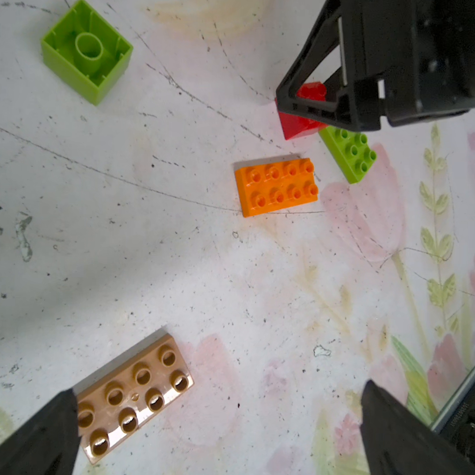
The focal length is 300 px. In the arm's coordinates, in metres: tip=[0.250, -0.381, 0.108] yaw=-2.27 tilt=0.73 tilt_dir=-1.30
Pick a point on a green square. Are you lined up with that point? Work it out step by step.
Green square: at (347, 143)
Spot straight below the gripper: (155, 349)
Gap right in the image ≈ 0.158 m
Gap up in the image ≈ 0.142 m
Image right, in the arm's axes = (cos(yaw), sin(yaw)) = (cos(-2.27), sin(-2.27)) = (-0.644, -0.765)
Image up, in the arm's axes = (-sin(yaw), cos(yaw)) = (0.765, -0.644)
Move = gap right × image right + gap up × image up = 0.158 × (-0.644, -0.765) + 0.142 × (0.765, -0.644) = (0.007, -0.212) m
Target = tip + move = (0.250, -0.381) + (0.007, -0.212) = (0.257, -0.593) m
Distance to move = √(0.007² + (-0.212)²) = 0.212 m
Lined up (within 0.02 m)? 0.212 ≥ 0.02, so no
